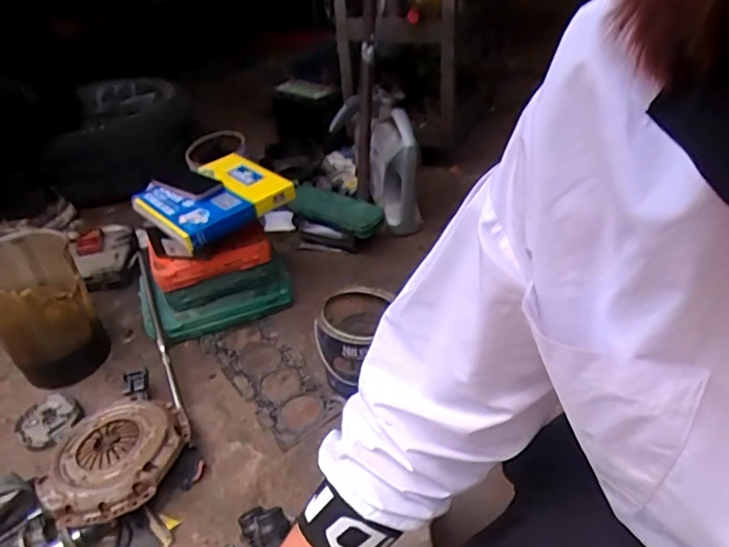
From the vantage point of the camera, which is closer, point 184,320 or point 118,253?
point 184,320

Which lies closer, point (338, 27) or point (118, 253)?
point (118, 253)

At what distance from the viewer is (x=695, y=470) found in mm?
250

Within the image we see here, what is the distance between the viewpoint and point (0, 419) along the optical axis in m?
0.95

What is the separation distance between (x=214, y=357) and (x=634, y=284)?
36.20 inches

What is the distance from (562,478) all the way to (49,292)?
0.85 metres

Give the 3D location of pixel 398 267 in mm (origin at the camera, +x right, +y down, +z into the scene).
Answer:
(80, -14, 1261)

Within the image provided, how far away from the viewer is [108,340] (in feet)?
3.40

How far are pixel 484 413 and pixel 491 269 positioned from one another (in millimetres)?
102

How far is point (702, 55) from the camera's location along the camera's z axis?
0.19 m

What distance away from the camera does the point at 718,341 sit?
0.23m

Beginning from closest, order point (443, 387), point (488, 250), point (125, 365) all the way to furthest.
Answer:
point (488, 250) → point (443, 387) → point (125, 365)

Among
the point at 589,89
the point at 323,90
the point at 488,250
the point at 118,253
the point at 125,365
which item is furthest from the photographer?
the point at 323,90

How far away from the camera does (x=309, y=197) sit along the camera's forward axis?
1353mm

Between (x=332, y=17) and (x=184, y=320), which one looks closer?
(x=184, y=320)

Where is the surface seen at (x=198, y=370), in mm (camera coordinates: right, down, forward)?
(-313, 183, 1010)

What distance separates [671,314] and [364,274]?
1.03 metres

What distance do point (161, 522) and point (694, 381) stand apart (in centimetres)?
77.9

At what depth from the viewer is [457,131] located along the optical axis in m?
1.67

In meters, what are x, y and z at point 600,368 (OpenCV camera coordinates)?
(0.109, 0.044, 0.247)

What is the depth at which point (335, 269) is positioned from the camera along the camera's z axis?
4.041 feet

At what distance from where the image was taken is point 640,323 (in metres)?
0.23

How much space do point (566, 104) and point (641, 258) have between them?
2.98 inches
